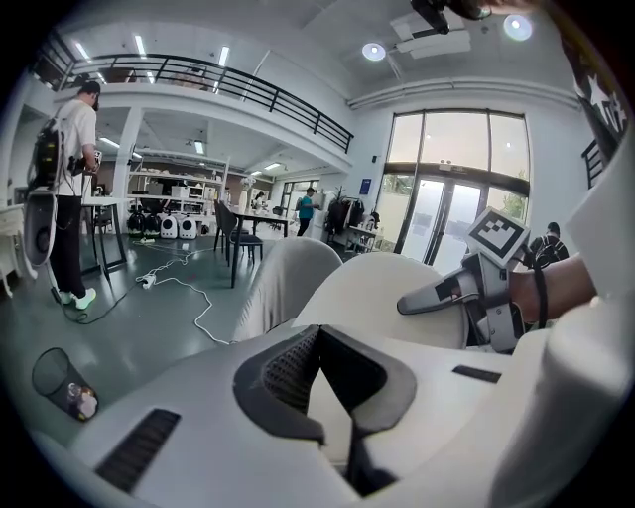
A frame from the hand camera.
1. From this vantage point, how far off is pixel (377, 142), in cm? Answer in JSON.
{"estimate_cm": 343.9}
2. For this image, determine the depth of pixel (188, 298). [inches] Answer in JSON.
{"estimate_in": 39.4}
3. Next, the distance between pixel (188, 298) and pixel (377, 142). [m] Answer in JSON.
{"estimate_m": 5.049}
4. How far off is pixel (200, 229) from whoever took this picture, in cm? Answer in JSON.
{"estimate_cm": 266.4}
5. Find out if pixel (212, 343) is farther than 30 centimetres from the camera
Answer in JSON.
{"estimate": true}
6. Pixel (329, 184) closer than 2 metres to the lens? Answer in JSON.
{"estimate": false}
